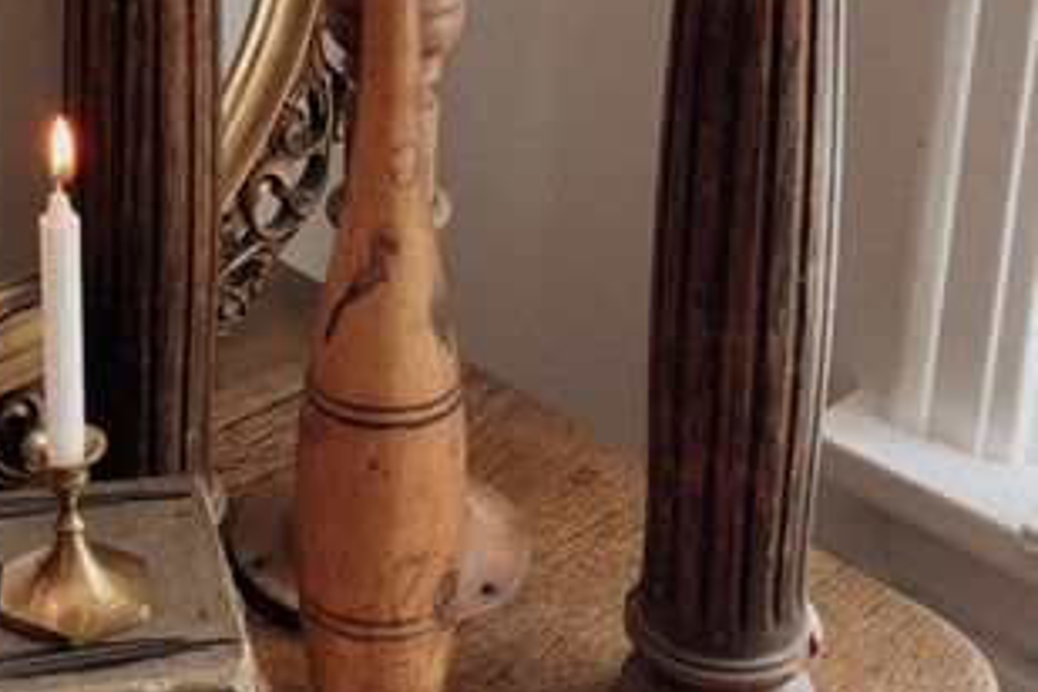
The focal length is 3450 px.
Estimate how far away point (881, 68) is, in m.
1.571
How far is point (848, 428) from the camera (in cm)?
160.3
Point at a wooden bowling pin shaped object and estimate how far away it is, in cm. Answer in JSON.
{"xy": [387, 337], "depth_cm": 124.2}
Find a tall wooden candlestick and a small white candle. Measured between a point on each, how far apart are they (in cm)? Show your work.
Tall wooden candlestick: pixel (750, 199), depth ≈ 125.6 cm
Small white candle: pixel (62, 310), depth ≈ 117.9 cm
Offset across the image ≈ 25.0 cm
Depth offset = 125.6 - 117.9 = 7.7 cm
Distance = √(offset across the image² + depth offset²) = √(25.0² + 7.7²) = 26.2 cm
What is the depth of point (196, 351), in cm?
137.0
